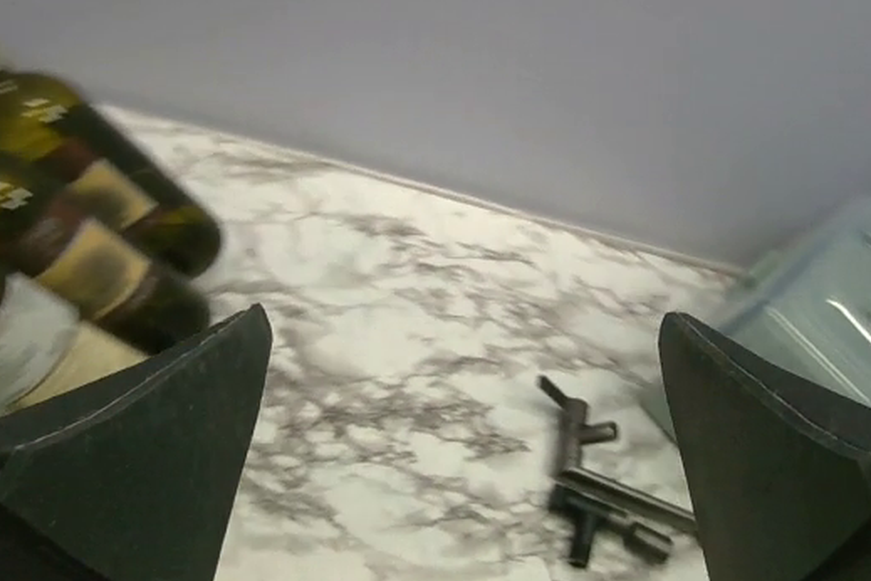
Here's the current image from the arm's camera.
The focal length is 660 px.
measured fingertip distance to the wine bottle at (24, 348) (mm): 349
